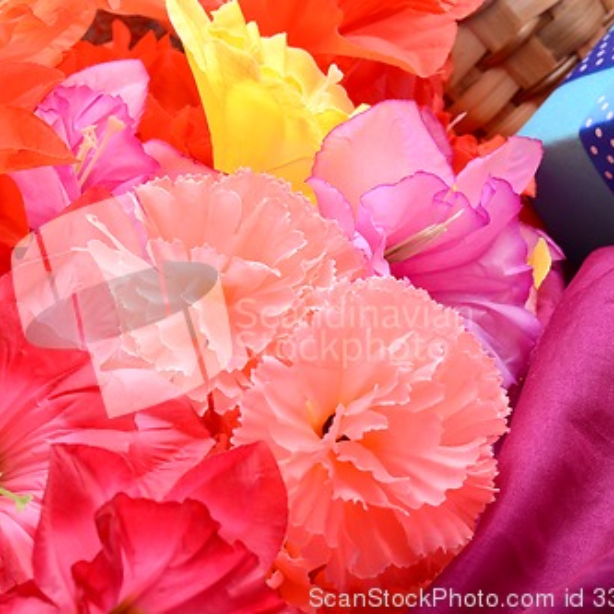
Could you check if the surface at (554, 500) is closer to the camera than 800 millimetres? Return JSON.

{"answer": true}

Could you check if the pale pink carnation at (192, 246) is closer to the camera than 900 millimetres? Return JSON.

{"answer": true}

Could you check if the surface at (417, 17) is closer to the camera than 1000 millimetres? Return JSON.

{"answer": true}

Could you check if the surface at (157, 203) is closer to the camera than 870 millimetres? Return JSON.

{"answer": true}

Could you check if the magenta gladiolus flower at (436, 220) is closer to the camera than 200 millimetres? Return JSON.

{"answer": false}

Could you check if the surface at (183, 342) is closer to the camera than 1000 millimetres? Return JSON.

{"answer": true}

